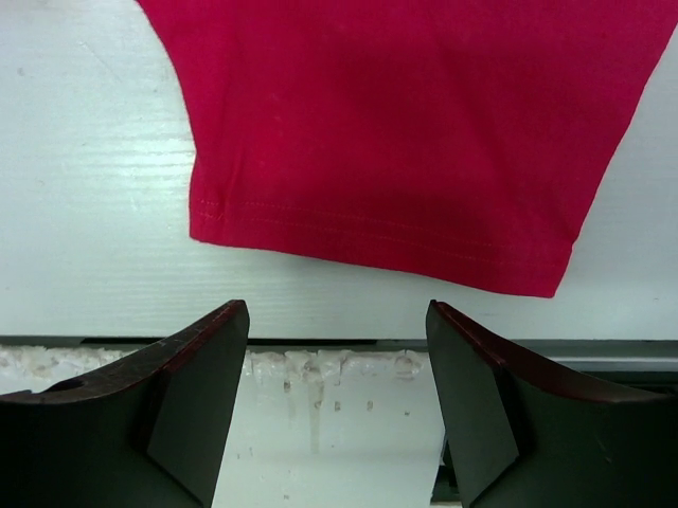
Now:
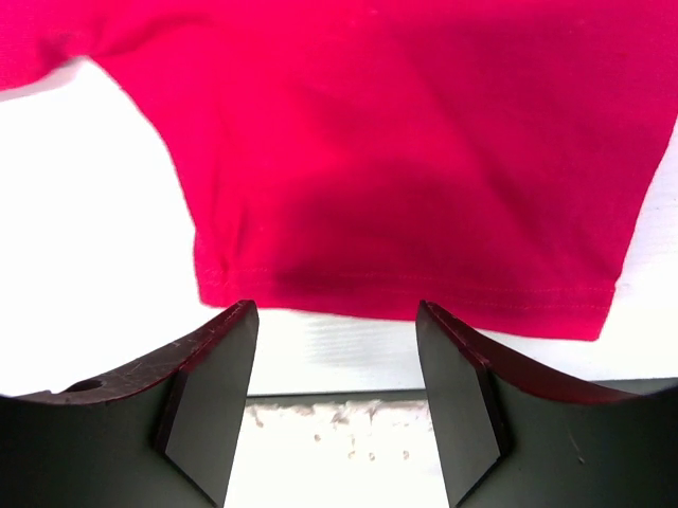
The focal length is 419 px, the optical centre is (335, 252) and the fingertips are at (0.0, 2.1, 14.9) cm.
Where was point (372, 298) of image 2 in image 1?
[360, 243]
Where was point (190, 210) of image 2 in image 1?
[193, 136]
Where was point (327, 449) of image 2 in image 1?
[297, 397]
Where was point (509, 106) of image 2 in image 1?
[504, 70]
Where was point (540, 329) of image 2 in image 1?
[509, 285]
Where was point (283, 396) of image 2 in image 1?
[258, 343]
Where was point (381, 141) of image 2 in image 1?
[388, 88]
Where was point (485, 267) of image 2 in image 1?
[467, 221]
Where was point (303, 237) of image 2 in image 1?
[303, 176]
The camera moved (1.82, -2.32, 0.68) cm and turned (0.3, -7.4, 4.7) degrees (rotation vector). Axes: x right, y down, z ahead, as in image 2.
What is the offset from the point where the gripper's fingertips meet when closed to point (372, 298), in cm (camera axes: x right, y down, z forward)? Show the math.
Same point in image 1: (360, 243)
Lens distortion: small
Corrected for the turn = (360, 243) rotated by (-0.3, 7.4, -4.7) degrees = (414, 241)
Disparity in y = 241 - 298 = -57 px
Pixels from centre = 241 - 252 = -11 px
Depth = (focal length × move down - pixels from centre × move ahead) / disparity = (419 × (-2.32) - (-11) × 0.68) / (-57) = (-972.08 - (-7.48)) / (-57) = -964.6 / (-57) = 16.9 cm
Right of the camera = (x - centre x) × depth / focal length = (372 - 335) × 16.9 / 419 = 1.5 cm
Down from the camera = (y - centre y) × depth / focal length = (298 - 252) × 16.9 / 419 = 1.9 cm
From the fingertips = (right, down, depth) - fingertips = (1.5, 1.9, 16.9) - (0.0, 2.1, 14.9) = (1.5, -0.2, 2.0) cm
Would the fingertips close on that exact spot? maybe
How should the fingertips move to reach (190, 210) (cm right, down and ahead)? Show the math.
Same point in image 1: (193, 136)
Lens distortion: small
Corrected for the turn = (193, 136) rotated by (-0.3, 7.4, -4.7) degrees = (243, 152)
Disparity in y = 152 - 210 = -58 px
Pixels from centre = 152 - 252 = -100 px
Depth = (focal length × move down - pixels from centre × move ahead) / disparity = (419 × (-2.32) - (-100) × 0.68) / (-58) = (-972.08 - (-68)) / (-58) = -904.08 / (-58) = 15.6 cm
Right of the camera = (x - centre x) × depth / focal length = (190 - 335) × 15.6 / 419 = -5.4 cm
Down from the camera = (y - centre y) × depth / focal length = (210 - 252) × 15.6 / 419 = -1.6 cm
From the fingertips = (right, down, depth) - fingertips = (-5.4, -1.6, 15.6) - (0.0, 2.1, 14.9) = (-5.4, -3.7, 0.7) cm
Would the fingertips close on that exact spot? no
